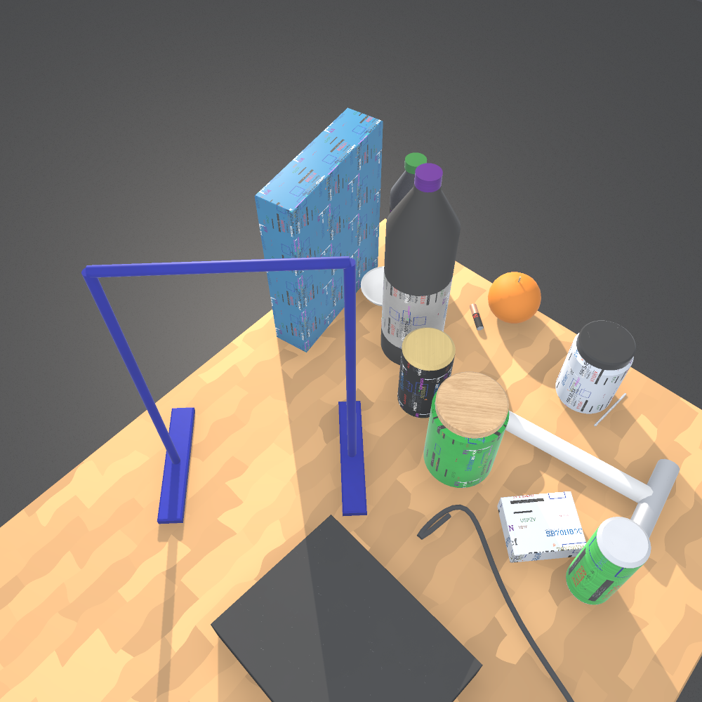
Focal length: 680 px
> The spot at pixel (354,302) nearer to the lens than the box near (322,223)? Write 1 for yes and 0 for no.
1
> how far is it the box near (322,223) to the hammer near (605,472)
(in inches) Tell me briefly.
Close to 18.4 in.
> the depth at the spot at pixel (651,535)? (in inches) Tell me briefly.
Approximately 32.4 in.
> The spot at pixel (519,338) and the spot at pixel (235,157): how much farther off is the second one? (in inches) Answer in a sentence.
It's 61.7 in deeper.
